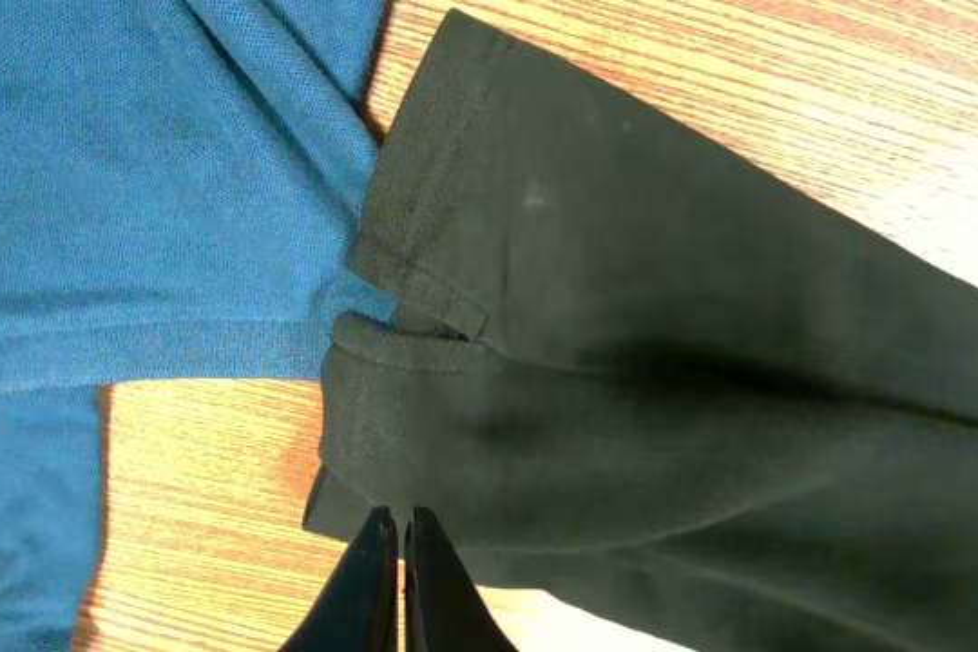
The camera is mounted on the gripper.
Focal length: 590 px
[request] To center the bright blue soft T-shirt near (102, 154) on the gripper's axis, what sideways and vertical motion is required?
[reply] 85 mm to the left / 43 mm up
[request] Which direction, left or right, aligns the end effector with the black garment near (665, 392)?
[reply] Right
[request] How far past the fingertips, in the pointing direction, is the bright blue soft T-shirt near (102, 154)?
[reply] 98 mm
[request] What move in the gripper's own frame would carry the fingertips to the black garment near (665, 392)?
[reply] 89 mm to the right / 36 mm down / 100 mm forward
